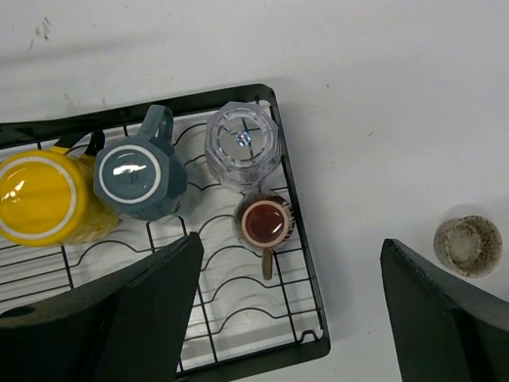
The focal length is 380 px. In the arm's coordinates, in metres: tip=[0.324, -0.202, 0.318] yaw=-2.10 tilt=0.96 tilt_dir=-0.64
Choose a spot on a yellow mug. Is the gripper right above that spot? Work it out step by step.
Yellow mug: pixel (38, 197)
Where the gripper would land: (265, 235)
Error right in the picture ≈ -0.190 m
Error up in the picture ≈ 0.028 m
Picture right, in the arm's axes = (cos(yaw), sin(yaw)) = (cos(-2.10), sin(-2.10)) = (-0.505, -0.863)
Picture up, in the arm's axes = (-sin(yaw), cos(yaw)) = (0.863, -0.505)
Move = error right × picture right + error up × picture up = -0.190 × (-0.505, -0.863) + 0.028 × (0.863, -0.505) = (0.120, 0.150) m
Target = tip + move = (0.324, -0.202) + (0.120, 0.150) = (0.444, -0.052) m
Distance to move = √(0.120² + 0.150²) = 0.192 m
Lined up (within 0.02 m)? 0.192 ≥ 0.02, so no
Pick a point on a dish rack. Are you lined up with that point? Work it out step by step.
Dish rack: pixel (251, 361)
Where the gripper would land: (265, 235)
Error right in the picture ≈ -0.008 m
Error up in the picture ≈ -0.135 m
Picture right, in the arm's axes = (cos(yaw), sin(yaw)) = (cos(-2.10), sin(-2.10)) = (-0.505, -0.863)
Picture up, in the arm's axes = (-sin(yaw), cos(yaw)) = (0.863, -0.505)
Move = error right × picture right + error up × picture up = -0.008 × (-0.505, -0.863) + (-0.135) × (0.863, -0.505) = (-0.112, 0.075) m
Target = tip + move = (0.324, -0.202) + (-0.112, 0.075) = (0.212, -0.127) m
Distance to move = √((-0.112)² + 0.075²) = 0.135 m
Lined up (within 0.02 m)? 0.135 ≥ 0.02, so no
